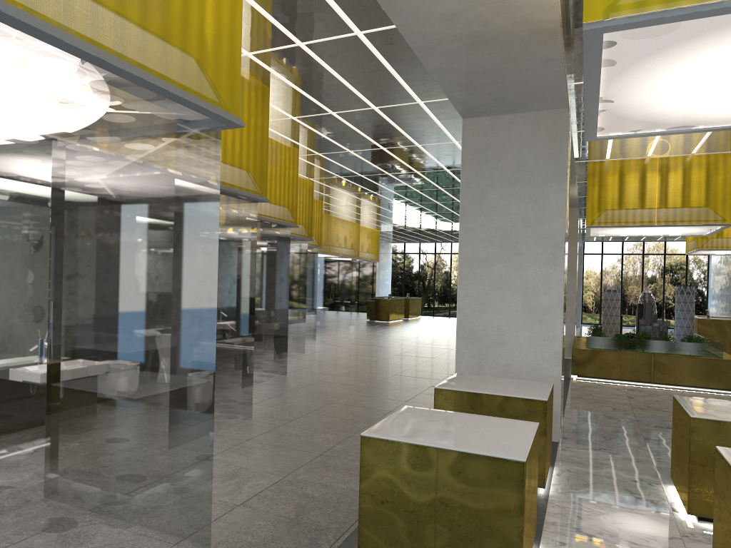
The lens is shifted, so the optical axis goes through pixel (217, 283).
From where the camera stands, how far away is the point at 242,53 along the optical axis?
928cm

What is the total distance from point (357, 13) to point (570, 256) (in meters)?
17.7

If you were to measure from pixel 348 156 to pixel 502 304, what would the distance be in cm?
752

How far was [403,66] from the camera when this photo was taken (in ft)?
31.5

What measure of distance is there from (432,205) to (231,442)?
66.3ft

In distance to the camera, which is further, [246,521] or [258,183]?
[258,183]

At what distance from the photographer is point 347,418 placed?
11.0 metres

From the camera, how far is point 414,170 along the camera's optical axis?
60.5 ft

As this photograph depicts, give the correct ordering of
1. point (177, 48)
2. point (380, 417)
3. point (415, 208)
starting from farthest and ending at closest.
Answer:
point (415, 208)
point (380, 417)
point (177, 48)

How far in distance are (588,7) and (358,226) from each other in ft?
103

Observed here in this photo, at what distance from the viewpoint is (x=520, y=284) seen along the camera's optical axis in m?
10.1

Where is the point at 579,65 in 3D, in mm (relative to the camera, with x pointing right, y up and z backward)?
(5557, 3342, -9336)

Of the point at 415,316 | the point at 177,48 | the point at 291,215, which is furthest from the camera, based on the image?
the point at 415,316

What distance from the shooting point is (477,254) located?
1043 centimetres

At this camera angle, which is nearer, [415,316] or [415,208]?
[415,208]

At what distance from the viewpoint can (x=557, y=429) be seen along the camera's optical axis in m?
9.79

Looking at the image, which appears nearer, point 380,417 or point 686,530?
point 686,530

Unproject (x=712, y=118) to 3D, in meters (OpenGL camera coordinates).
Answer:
(4.80, 1.59, -5.89)

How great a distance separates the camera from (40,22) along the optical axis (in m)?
3.52

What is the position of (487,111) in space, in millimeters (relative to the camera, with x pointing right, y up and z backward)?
(4487, 2842, -10085)

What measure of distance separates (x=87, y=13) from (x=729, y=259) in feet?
139

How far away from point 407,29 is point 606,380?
1398cm

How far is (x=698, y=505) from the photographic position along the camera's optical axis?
6429 mm
